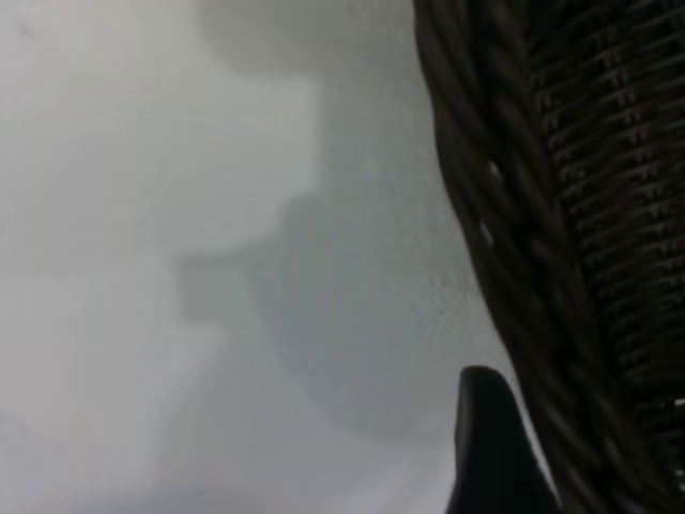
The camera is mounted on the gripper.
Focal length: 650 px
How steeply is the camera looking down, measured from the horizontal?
77 degrees
